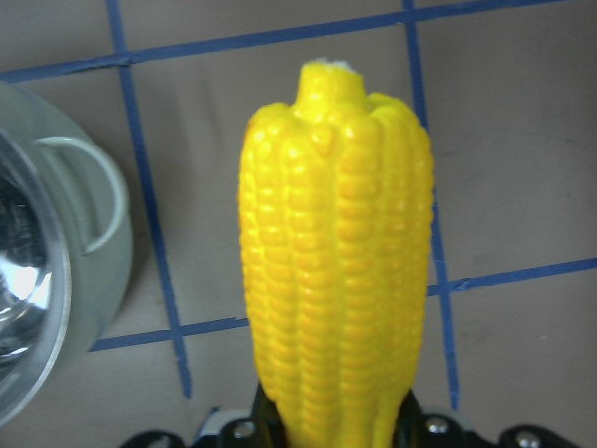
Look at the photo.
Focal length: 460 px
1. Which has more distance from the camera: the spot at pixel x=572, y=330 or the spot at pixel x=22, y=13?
The spot at pixel x=572, y=330.
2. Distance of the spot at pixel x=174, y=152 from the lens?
Around 39.3 centimeters.
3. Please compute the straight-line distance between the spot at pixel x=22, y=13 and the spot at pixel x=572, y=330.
Around 55.5 centimeters.
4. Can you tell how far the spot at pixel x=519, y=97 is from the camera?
Around 40.3 centimeters.
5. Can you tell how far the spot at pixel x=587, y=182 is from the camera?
Around 41.8 centimeters.
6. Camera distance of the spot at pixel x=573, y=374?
Around 44.5 centimeters.
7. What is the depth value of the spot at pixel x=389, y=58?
Around 39.1 centimeters.
